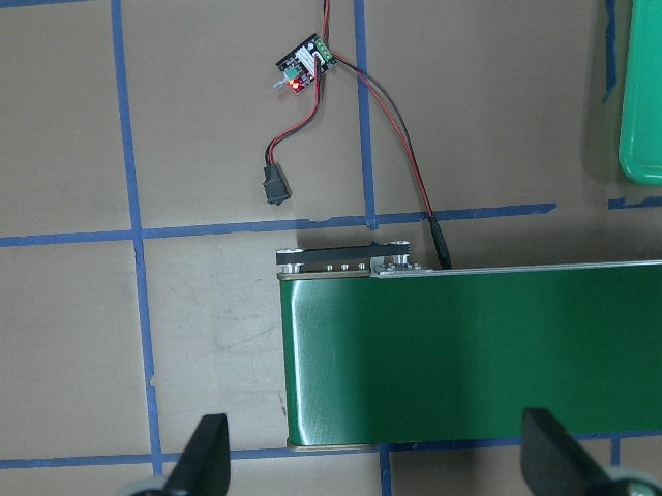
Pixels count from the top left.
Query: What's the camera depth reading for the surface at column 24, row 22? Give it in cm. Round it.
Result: Roughly 47 cm.
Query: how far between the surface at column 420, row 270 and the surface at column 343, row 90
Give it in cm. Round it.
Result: Roughly 19 cm.
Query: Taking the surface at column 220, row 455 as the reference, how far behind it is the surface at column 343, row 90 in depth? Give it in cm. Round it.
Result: Roughly 34 cm.
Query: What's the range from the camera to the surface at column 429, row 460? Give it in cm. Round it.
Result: Roughly 50 cm.
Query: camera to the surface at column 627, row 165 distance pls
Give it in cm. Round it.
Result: Roughly 45 cm.
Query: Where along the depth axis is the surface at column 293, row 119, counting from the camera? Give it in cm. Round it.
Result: Roughly 48 cm.
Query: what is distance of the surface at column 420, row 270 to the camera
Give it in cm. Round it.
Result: Roughly 42 cm.
